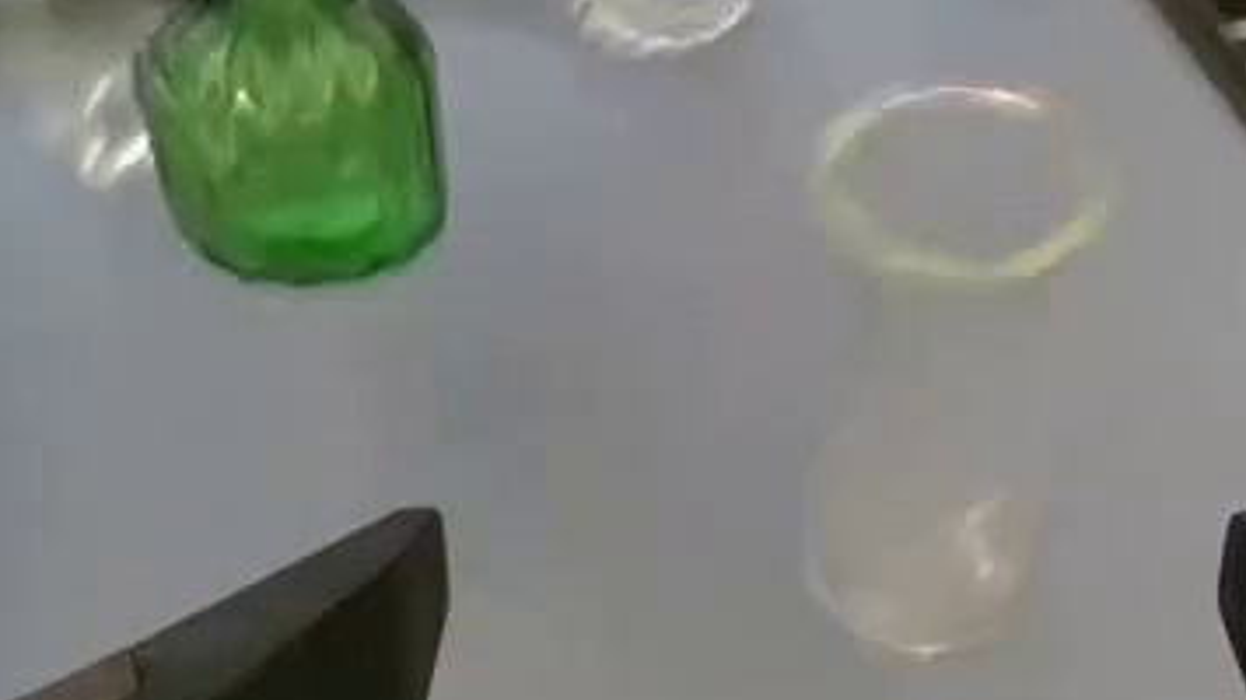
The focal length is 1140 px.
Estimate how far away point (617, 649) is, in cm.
28.9
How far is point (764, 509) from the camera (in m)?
0.31
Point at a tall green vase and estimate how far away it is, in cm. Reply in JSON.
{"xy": [288, 68], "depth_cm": 23.8}
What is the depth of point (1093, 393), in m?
0.32
